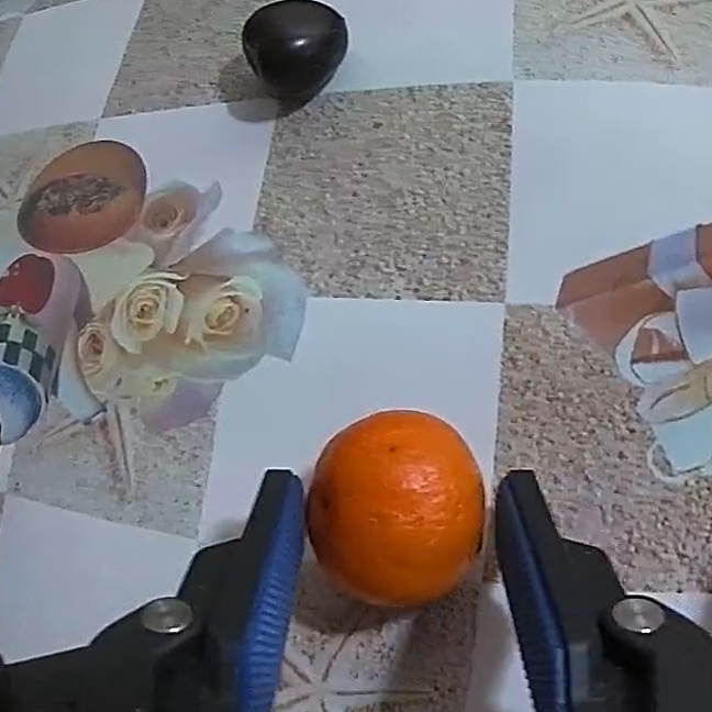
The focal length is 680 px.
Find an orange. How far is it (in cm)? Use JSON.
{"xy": [398, 501], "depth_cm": 11.0}
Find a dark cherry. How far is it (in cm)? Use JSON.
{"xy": [295, 40], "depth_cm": 16.6}
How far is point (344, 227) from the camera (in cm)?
16.8
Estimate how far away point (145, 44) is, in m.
0.211
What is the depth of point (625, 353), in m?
0.141
